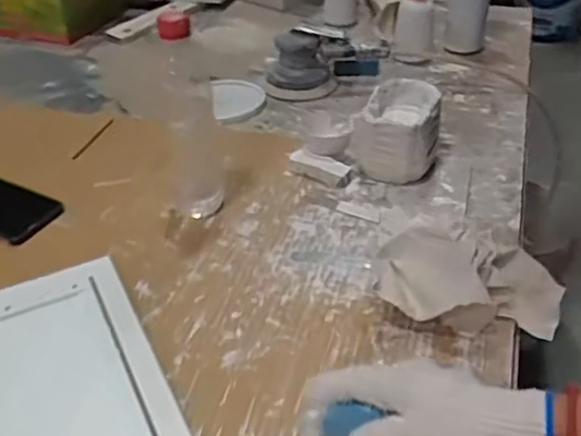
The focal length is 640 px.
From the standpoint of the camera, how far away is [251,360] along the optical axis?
0.553 meters

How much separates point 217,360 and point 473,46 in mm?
765

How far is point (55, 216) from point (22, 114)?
0.249 m

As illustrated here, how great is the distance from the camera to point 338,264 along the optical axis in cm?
65.1

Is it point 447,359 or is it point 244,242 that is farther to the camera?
point 244,242

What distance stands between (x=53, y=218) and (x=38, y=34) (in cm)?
64.9

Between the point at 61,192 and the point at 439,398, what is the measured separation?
0.537m

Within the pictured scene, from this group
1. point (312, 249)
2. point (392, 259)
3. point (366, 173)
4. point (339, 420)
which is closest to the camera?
point (339, 420)

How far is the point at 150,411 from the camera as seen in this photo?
0.499 m

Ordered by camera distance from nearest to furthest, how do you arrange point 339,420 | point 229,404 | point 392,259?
point 339,420 → point 229,404 → point 392,259

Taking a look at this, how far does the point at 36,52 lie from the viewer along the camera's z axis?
1.151m

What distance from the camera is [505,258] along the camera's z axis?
0.624m

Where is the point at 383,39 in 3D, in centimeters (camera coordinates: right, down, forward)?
(16.3, -31.3, 113.3)

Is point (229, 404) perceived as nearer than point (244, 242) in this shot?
Yes

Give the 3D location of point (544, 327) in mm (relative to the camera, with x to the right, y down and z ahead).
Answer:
(230, 99, 592)

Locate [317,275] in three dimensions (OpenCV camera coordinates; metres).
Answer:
(0.027, 0.057, 0.637)

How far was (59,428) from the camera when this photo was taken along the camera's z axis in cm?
48.5

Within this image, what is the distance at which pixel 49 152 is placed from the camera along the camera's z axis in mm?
836

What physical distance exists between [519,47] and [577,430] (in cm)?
85.6

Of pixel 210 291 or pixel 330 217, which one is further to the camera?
pixel 330 217

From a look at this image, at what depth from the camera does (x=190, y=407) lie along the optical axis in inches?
20.11

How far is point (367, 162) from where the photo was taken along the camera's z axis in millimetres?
760

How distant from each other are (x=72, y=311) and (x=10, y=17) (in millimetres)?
851
